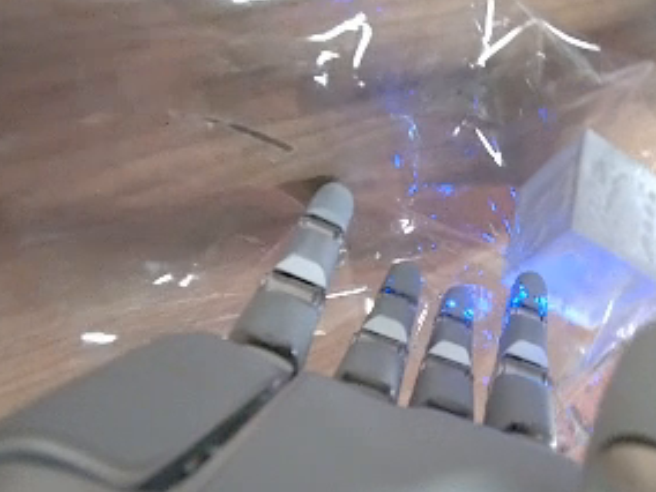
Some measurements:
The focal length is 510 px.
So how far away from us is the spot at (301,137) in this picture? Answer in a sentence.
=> Looking through the camera, the spot at (301,137) is about 17.5 centimeters away.
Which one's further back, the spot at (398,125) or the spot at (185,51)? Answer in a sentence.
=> Measured from the camera, the farther of the spot at (398,125) and the spot at (185,51) is the spot at (398,125).
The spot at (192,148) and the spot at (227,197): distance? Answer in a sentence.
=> As the crow flies, the spot at (192,148) to the spot at (227,197) is 2.1 centimeters.
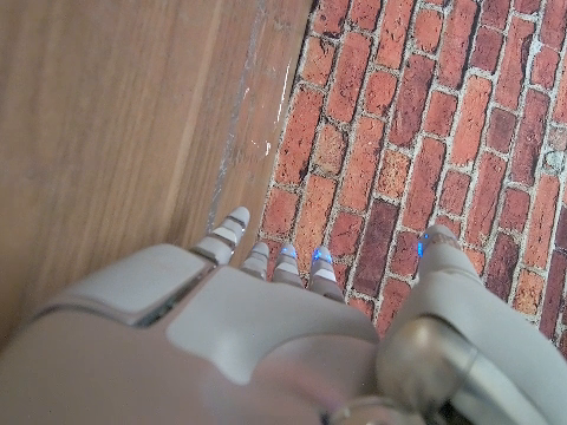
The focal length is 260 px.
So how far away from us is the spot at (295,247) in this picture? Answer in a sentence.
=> Looking through the camera, the spot at (295,247) is about 52.2 centimeters away.
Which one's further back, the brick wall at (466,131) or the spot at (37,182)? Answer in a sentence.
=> Measured from the camera, the farther of the brick wall at (466,131) and the spot at (37,182) is the brick wall at (466,131).
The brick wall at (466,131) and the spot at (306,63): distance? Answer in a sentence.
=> As the crow flies, the brick wall at (466,131) to the spot at (306,63) is 35.6 centimeters.
